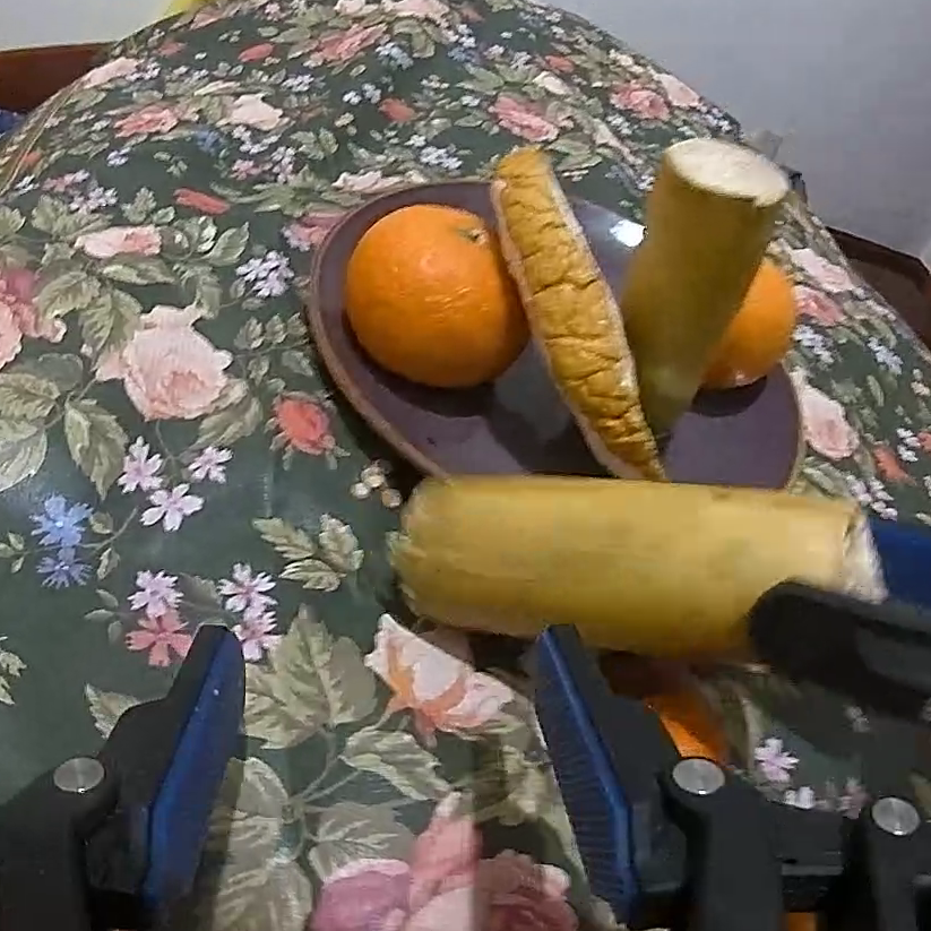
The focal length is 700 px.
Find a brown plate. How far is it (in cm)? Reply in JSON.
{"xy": [739, 438], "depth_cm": 24.0}
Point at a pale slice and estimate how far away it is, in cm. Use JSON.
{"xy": [569, 305], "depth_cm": 18.0}
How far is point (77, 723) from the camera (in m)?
0.131
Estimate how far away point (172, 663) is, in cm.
15.0
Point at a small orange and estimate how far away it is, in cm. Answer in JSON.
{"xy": [431, 295], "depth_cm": 19.9}
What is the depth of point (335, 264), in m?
0.239
